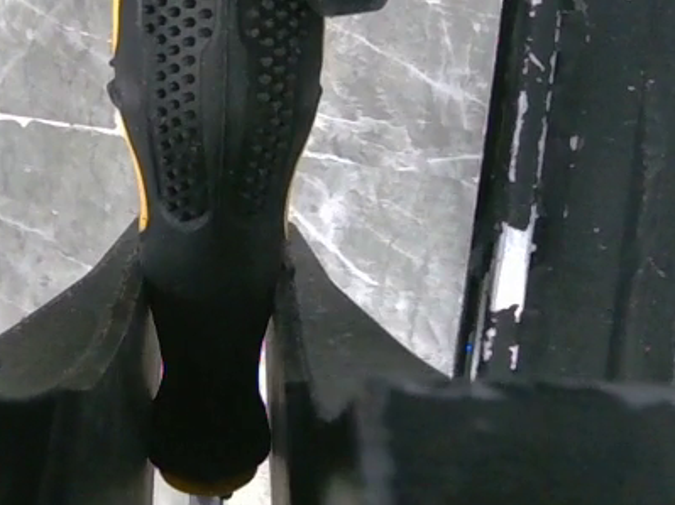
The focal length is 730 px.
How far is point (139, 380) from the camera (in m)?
0.11
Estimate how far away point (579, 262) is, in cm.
24.5
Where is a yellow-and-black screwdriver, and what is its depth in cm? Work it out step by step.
Location: (217, 36)
Edge pixels: (129, 143), (300, 152)
Size in pixels = sqrt((300 - 129)^2 + (152 - 143)^2) = 171 px
True size: about 2.3 cm
Distance = focal length * true size / size in pixels = 730 * 2.3 / 171 = 9.8 cm
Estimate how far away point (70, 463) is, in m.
0.07
